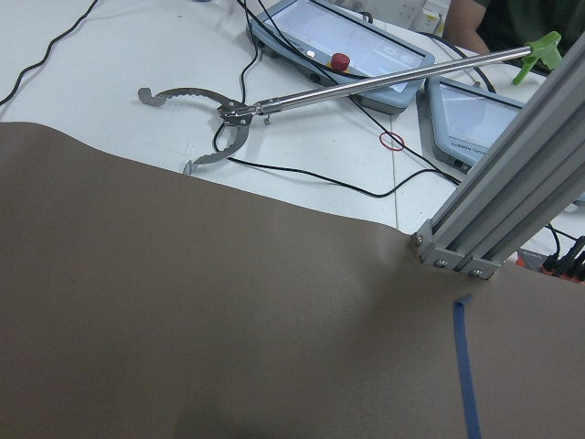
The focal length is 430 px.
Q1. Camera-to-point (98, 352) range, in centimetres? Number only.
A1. 24.8

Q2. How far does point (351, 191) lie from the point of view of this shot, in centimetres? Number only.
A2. 55.6

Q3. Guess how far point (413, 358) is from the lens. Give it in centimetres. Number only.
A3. 30.2

